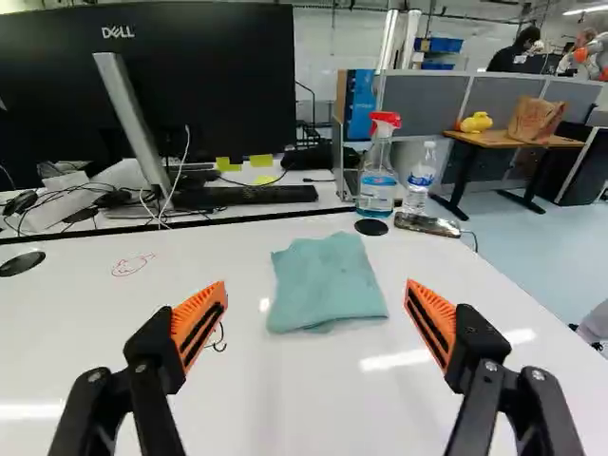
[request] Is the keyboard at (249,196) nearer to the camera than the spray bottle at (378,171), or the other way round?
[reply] spray bottle
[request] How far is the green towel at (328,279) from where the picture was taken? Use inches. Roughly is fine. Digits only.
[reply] 16
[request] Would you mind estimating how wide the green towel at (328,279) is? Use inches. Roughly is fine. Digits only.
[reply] 7
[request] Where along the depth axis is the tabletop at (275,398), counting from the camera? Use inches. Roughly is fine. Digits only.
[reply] 11
